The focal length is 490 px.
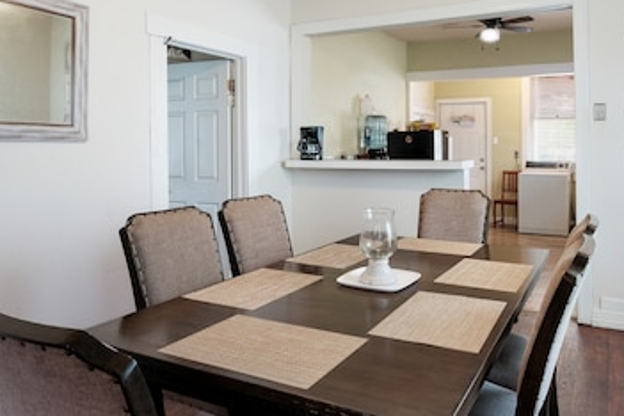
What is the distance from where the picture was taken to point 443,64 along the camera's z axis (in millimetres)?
6424

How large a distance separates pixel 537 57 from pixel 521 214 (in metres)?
2.19

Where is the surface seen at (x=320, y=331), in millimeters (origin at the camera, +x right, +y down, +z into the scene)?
(32, 313, 1322)

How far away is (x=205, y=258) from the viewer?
2069 mm

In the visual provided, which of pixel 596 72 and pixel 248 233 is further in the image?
pixel 596 72

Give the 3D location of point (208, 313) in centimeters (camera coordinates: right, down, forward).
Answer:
(-29, 30, 152)

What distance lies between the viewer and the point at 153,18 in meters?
2.93

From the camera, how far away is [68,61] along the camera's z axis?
2542 mm

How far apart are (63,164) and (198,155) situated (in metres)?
1.39

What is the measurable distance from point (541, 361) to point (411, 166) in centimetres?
256

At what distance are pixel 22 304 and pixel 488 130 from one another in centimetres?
680

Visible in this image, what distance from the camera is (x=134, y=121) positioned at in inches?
114

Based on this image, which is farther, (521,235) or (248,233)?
(521,235)

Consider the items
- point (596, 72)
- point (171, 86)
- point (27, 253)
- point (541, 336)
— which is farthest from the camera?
point (171, 86)

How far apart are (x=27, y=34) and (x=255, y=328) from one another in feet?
6.27

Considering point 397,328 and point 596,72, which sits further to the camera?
point 596,72

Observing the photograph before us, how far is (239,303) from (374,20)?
287 cm

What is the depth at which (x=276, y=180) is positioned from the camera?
13.5 feet

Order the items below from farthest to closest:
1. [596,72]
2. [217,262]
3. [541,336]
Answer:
[596,72]
[217,262]
[541,336]

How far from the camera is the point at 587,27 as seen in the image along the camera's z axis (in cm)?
293

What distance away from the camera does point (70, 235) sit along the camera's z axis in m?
2.65

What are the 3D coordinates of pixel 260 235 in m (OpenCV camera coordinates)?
(-0.23, 0.12, 2.36)

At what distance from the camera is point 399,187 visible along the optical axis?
3.86m
